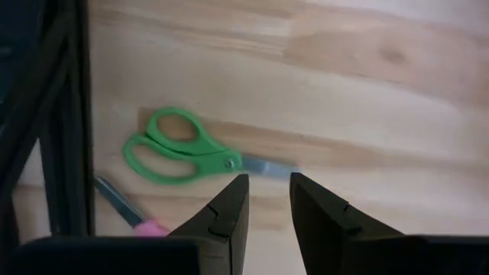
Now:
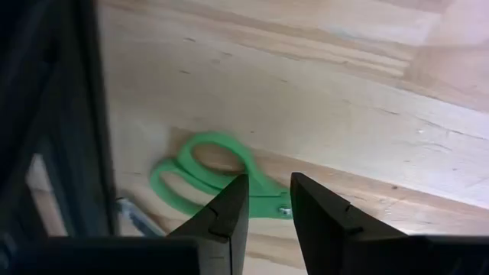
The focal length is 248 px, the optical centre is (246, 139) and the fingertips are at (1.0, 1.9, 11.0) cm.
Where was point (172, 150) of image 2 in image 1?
[140, 127]
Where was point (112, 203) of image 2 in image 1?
[90, 186]
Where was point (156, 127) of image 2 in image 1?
[128, 108]
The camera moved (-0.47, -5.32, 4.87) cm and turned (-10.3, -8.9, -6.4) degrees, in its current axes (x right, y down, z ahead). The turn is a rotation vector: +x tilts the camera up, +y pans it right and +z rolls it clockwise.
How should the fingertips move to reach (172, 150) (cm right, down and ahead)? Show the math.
Same point in image 1: (140, 127)
Lens distortion: small
Without the rotation = (140, 127) rotated by (10.3, 8.9, 6.4) degrees = (185, 74)
Shift in y = 74 - 150 = -76 px
Pixels from centre = 74 - 139 = -65 px
Depth = (focal length * move down - pixels from centre * move ahead) / shift = (248 * (-5.32) - (-65) * 4.87) / (-76) = (-1319.36 - (-316.55)) / (-76) = -1002.81 / (-76) = 13.2 cm
Right of the camera = (x - centre x) * depth / focal length = (172 - 246) * 13.2 / 248 = -3.9 cm
Down from the camera = (y - centre y) * depth / focal length = (150 - 139) * 13.2 / 248 = 0.6 cm
Offset = (right, down, depth) - fingertips = (-3.9, 0.6, 13.2) - (1.0, 1.9, 11.0) = (-4.9, -1.3, 2.2) cm
Is that point where the fingertips would close? no
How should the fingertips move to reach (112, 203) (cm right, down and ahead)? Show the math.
Same point in image 1: (90, 186)
Lens distortion: small
Without the rotation = (90, 186) rotated by (10.3, 8.9, 6.4) degrees = (139, 125)
Shift in y = 125 - 203 = -78 px
Pixels from centre = 125 - 139 = -14 px
Depth = (focal length * move down - pixels from centre * move ahead) / shift = (248 * (-5.32) - (-14) * 4.87) / (-78) = (-1319.36 - (-68.18)) / (-78) = -1251.18 / (-78) = 16.0 cm
Right of the camera = (x - centre x) * depth / focal length = (112 - 246) * 16.0 / 248 = -8.6 cm
Down from the camera = (y - centre y) * depth / focal length = (203 - 139) * 16.0 / 248 = 4.1 cm
Offset = (right, down, depth) - fingertips = (-8.6, 4.1, 16.0) - (1.0, 1.9, 11.0) = (-9.6, 2.2, 5.0) cm
Is that point where the fingertips would close? no
